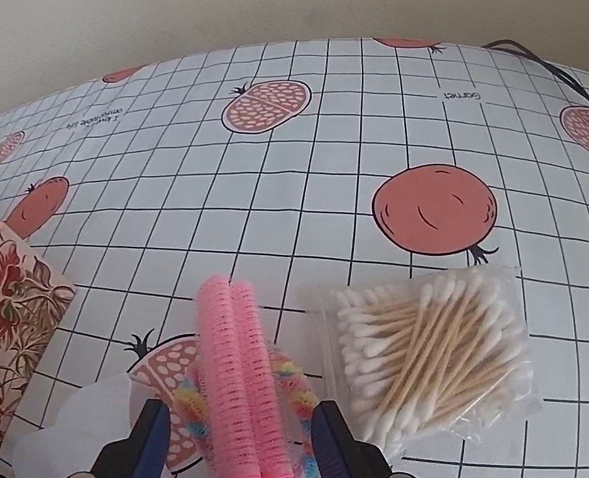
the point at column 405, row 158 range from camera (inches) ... 8.8
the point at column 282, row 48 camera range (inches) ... 12.8
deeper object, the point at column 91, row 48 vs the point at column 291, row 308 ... point at column 91, row 48
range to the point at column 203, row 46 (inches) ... 16.1
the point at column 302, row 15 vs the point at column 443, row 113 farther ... point at column 302, row 15
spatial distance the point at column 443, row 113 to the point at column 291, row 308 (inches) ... 6.9
